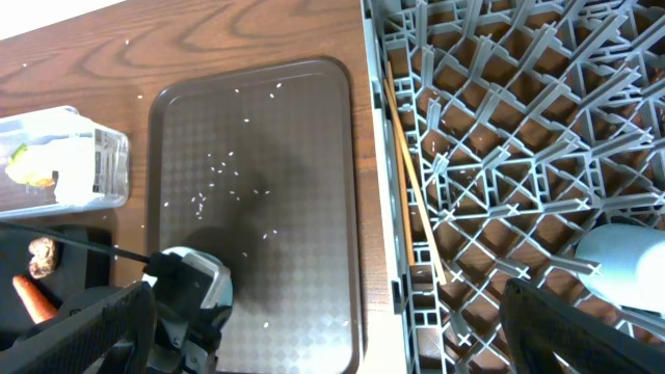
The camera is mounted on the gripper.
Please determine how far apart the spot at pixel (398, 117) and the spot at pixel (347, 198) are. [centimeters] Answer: Approximately 11.4 cm.
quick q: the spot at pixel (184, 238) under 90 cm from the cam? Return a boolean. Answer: true
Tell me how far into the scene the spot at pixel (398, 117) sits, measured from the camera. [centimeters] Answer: Somewhere near 39.2 cm.
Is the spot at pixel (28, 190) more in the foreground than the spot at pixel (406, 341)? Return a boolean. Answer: false
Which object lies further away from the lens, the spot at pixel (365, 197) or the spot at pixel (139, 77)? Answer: The spot at pixel (139, 77) is the farther one.
